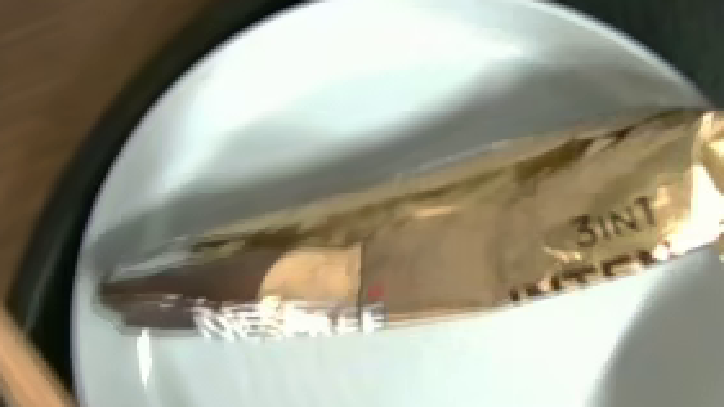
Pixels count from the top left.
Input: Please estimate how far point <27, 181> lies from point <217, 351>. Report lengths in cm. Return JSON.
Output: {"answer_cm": 7.7}
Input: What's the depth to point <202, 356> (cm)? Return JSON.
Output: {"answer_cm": 24.4}
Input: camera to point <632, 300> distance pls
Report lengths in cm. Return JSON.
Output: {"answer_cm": 21.5}
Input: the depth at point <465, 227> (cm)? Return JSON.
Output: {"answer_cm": 19.2}
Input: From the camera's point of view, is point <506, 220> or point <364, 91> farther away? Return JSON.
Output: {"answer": "point <364, 91>"}
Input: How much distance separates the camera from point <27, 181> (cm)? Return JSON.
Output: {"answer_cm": 25.5}
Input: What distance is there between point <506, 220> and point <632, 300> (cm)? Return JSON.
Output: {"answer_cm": 5.2}
